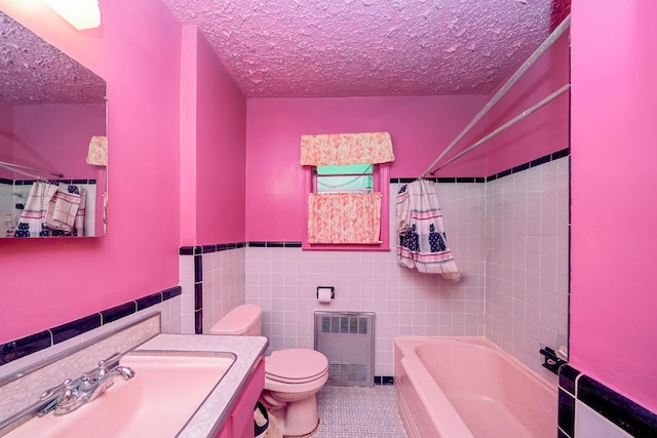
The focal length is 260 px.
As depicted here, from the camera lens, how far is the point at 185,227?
1417 mm

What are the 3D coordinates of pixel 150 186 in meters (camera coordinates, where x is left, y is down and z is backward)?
(0.82, -0.15, -1.19)

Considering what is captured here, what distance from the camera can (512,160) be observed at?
1825 millimetres

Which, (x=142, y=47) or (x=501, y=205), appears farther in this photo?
(x=501, y=205)

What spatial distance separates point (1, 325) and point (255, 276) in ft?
5.12

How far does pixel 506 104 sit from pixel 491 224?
911mm

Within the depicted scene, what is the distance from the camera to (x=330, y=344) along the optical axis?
7.06ft

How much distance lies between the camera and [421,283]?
2.15m

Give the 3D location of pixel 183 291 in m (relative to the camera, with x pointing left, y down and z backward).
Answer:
(0.78, 0.39, -1.38)

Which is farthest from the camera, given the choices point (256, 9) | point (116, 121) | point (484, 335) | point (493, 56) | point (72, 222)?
point (484, 335)

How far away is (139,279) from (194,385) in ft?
1.73

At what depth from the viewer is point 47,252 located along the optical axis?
0.78 meters

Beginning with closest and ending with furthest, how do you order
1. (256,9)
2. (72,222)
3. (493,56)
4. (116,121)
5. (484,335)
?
1. (72,222)
2. (116,121)
3. (256,9)
4. (493,56)
5. (484,335)

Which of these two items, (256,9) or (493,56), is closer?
(256,9)

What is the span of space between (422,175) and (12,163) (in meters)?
1.95

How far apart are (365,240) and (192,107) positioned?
1.51 m

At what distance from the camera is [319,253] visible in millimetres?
2199

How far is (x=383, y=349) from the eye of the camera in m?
2.14

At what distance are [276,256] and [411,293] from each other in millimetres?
1177

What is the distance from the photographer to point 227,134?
6.03 feet

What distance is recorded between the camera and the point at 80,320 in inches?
33.5

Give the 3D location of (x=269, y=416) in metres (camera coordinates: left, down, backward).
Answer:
(0.35, 1.18, -1.54)
